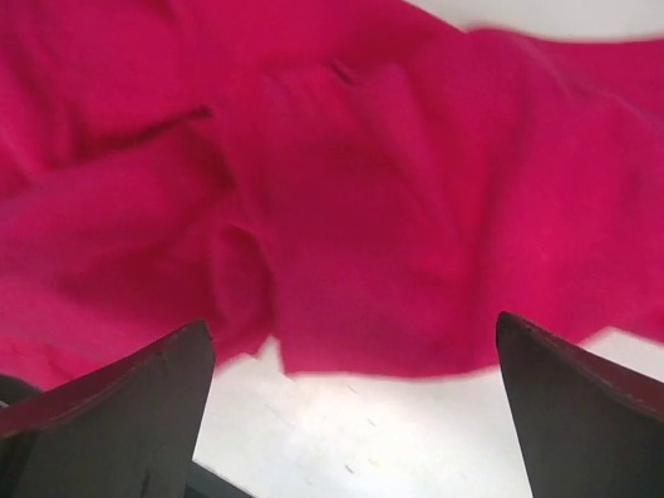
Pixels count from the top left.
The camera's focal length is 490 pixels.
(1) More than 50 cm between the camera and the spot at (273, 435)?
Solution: Nope
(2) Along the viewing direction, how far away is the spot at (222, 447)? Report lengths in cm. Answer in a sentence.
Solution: From the viewpoint of this photo, the spot at (222, 447) is 26.0 cm away.
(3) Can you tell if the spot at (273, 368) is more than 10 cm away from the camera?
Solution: Yep
